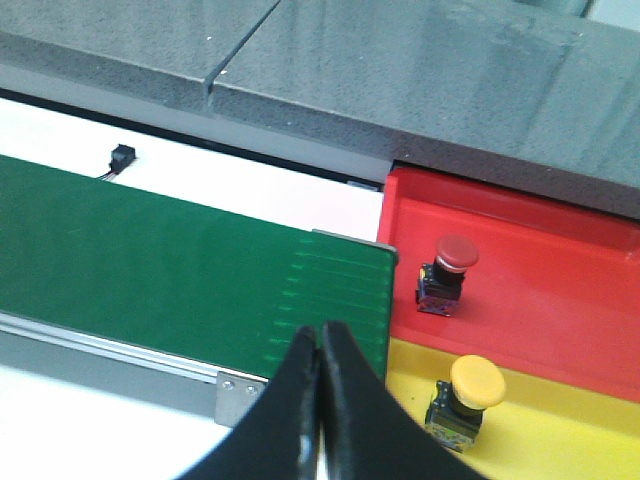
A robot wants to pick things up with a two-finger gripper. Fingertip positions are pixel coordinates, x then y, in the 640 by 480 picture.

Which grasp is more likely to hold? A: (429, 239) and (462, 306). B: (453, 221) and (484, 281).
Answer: A

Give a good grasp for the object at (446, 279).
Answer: [[416, 256], [478, 286]]

